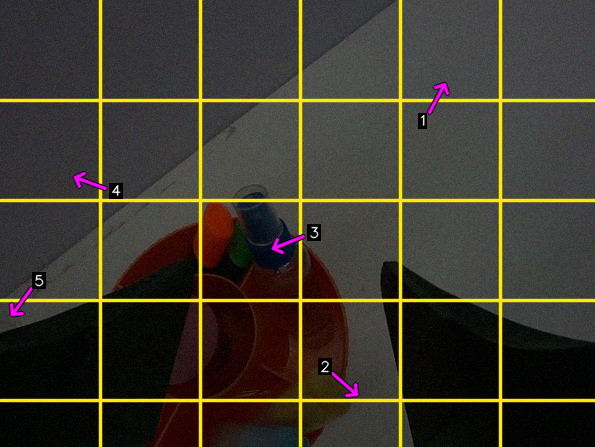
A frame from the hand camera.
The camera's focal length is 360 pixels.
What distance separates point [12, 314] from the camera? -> I'd say 12.8 inches.
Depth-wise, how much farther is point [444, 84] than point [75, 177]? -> 2.5 inches, approximately.
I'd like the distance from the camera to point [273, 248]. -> It's about 6.9 inches away.
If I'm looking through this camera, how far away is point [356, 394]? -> It's 10.4 inches away.
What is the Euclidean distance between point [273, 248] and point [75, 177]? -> 8.5 inches
